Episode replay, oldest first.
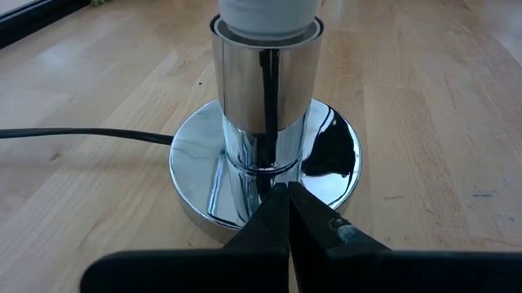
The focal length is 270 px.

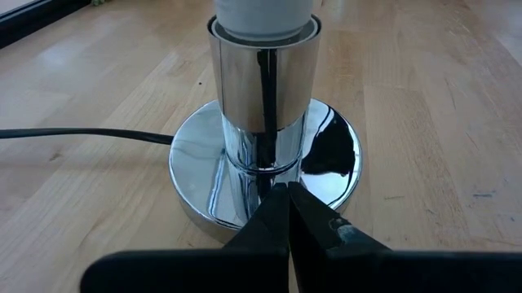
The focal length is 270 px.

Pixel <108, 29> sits 292 mm from the camera.
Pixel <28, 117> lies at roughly 190 mm from the camera.
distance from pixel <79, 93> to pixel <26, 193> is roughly 98 mm
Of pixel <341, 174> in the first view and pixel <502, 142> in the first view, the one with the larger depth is pixel <502, 142> in the first view.
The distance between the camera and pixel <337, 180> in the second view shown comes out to 124 mm.
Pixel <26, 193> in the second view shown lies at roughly 142 mm from the camera.
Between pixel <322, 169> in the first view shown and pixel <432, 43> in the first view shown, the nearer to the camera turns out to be pixel <322, 169> in the first view shown.
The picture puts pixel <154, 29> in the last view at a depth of 291 mm.
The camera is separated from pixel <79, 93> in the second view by 210 mm.
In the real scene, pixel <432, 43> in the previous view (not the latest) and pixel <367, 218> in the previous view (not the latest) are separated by 208 mm, point to point.
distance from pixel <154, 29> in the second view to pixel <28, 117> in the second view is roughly 158 mm
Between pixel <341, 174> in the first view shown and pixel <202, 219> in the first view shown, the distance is 67 mm.
